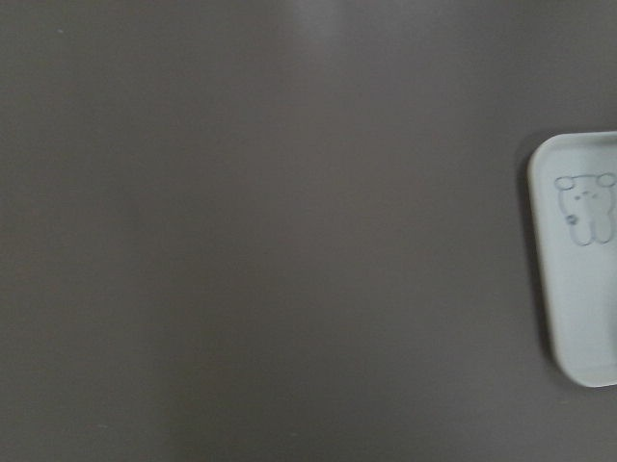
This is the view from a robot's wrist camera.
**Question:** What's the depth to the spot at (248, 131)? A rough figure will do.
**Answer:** 356 millimetres

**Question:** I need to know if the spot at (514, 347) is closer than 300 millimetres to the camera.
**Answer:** No

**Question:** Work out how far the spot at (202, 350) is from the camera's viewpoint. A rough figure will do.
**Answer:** 347 millimetres

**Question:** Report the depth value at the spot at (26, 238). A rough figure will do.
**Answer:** 333 millimetres

